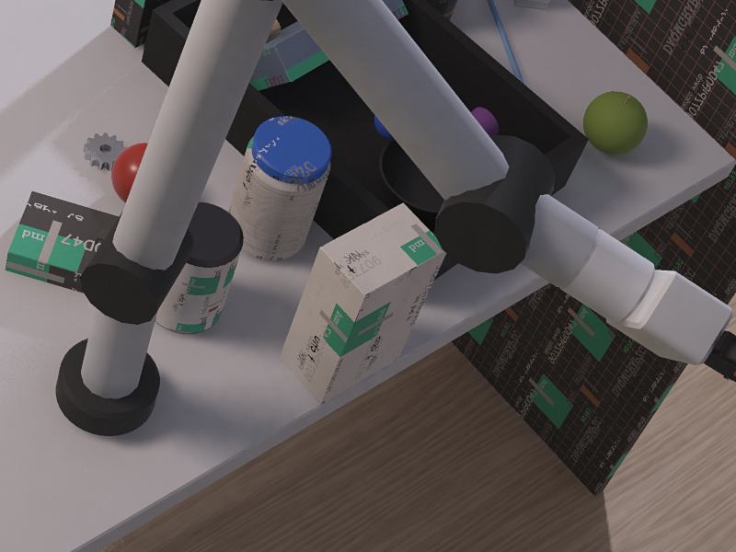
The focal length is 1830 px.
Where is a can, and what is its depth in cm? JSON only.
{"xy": [203, 272], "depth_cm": 160.9}
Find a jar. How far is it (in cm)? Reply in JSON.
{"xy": [281, 186], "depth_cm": 167.4}
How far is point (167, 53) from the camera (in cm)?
184.2
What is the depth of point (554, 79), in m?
2.02
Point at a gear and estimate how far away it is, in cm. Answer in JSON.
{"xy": [100, 145], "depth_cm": 178.6}
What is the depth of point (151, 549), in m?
2.58
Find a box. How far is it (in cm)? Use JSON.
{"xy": [361, 302], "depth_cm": 155.3}
